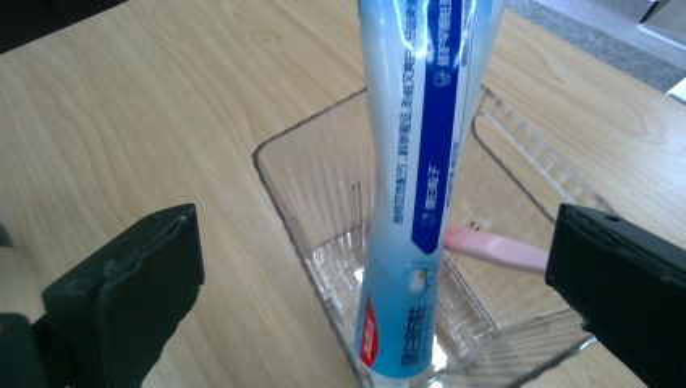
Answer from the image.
The picture puts the matt pink toothbrush handle seen at 494,248 at a depth of 130 millimeters.
The distance between the camera and the glossy blue-white plastic toothpaste tube seen at 413,162 comes out to 121 millimeters.
Comparing the point at 169,133 and the point at 332,207, the smaller distance from the camera belongs to the point at 332,207.
The camera sees the holder seen at 324,194 at a depth of 177 millimeters.
The camera sees the point at 405,296 at a depth of 136 millimeters.
The point at 337,131 sits 150 millimeters from the camera.
The camera is separated from the point at 209,219 by 243 millimeters.
